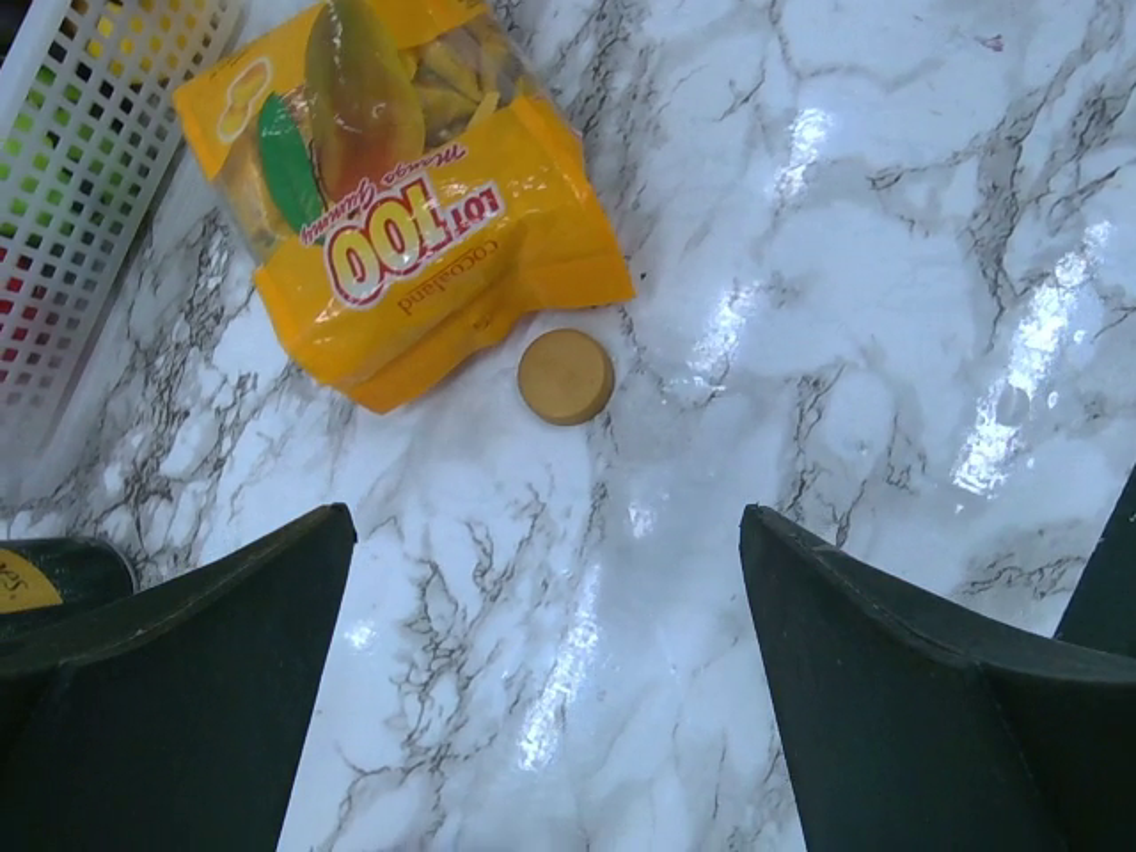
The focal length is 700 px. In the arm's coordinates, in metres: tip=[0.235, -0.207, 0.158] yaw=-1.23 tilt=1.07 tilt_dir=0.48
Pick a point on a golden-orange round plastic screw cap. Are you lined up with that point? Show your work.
Golden-orange round plastic screw cap: pixel (565, 373)
Going straight down, the gripper lands at: (644, 540)
Gap right in the image ~ -0.030 m
Gap up in the image ~ 0.069 m
Image right, in the arm's axes = (cos(yaw), sin(yaw)) = (cos(-1.23), sin(-1.23)) = (0.334, -0.942)
Image up, in the arm's axes = (-sin(yaw), cos(yaw)) = (0.942, 0.334)
Move = gap right * image right + gap up * image up = -0.030 * (0.334, -0.942) + 0.069 * (0.942, 0.334) = (0.055, 0.051) m
Goal = tip + move = (0.235, -0.207) + (0.055, 0.051) = (0.290, -0.156) m
Length of the move = sqrt(0.055**2 + 0.051**2) = 0.075 m
Lined up (within 0.02 m)? 0.075 >= 0.02, so no
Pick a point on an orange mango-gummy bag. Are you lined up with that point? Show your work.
Orange mango-gummy bag: pixel (396, 167)
Going straight down, the gripper lands at: (644, 540)
Gap right in the image ~ -0.076 m
Gap up in the image ~ 0.133 m
Image right, in the arm's axes = (cos(yaw), sin(yaw)) = (cos(-1.23), sin(-1.23)) = (0.334, -0.942)
Image up, in the arm's axes = (-sin(yaw), cos(yaw)) = (0.942, 0.334)
Move = gap right * image right + gap up * image up = -0.076 * (0.334, -0.942) + 0.133 * (0.942, 0.334) = (0.100, 0.116) m
Goal = tip + move = (0.235, -0.207) + (0.100, 0.116) = (0.335, -0.091) m
Length of the move = sqrt(0.100**2 + 0.116**2) = 0.153 m
Lined up (within 0.02 m)? 0.153 >= 0.02, so no
